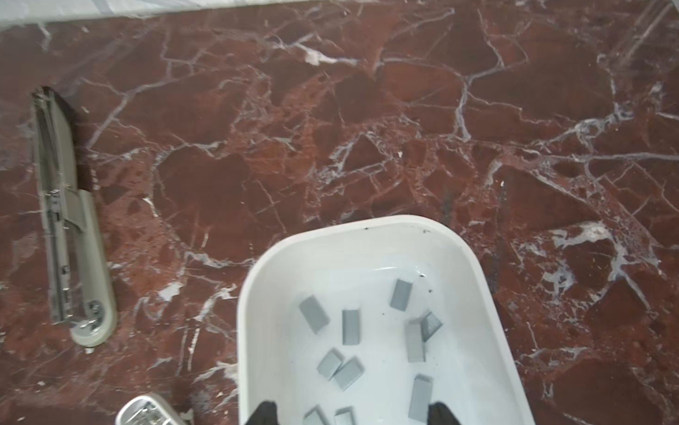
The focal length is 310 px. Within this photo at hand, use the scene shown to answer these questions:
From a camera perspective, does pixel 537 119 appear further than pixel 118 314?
Yes

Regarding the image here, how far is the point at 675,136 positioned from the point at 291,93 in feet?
1.310

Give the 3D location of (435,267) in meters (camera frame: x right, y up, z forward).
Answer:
(0.079, -0.043, 0.252)

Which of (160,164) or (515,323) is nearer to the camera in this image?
(515,323)

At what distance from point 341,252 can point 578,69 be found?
1.114 ft

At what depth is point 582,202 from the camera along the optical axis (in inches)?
11.25

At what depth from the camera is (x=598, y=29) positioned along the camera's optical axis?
0.376m

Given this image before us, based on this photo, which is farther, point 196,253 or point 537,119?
point 537,119

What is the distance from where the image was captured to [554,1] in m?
0.403

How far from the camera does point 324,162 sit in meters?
0.329

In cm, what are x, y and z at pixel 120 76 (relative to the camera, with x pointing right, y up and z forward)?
(-27.4, 15.8, 41.1)

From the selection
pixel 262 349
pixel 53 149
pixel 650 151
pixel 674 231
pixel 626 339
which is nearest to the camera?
pixel 262 349

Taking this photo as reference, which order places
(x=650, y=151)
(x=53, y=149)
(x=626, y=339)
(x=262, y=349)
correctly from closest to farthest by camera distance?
(x=262, y=349) → (x=626, y=339) → (x=650, y=151) → (x=53, y=149)

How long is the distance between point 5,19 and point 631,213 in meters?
0.823

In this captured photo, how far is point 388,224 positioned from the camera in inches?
8.76

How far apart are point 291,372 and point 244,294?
0.080 m

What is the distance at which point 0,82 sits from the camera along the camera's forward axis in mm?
426

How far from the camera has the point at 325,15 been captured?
1.401 ft

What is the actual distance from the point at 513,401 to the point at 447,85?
0.987 feet

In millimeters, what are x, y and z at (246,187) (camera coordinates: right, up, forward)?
(-95, 22, 324)

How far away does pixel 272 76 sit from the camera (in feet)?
1.274

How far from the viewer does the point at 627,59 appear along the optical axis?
35.4 centimetres

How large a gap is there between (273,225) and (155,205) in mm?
127
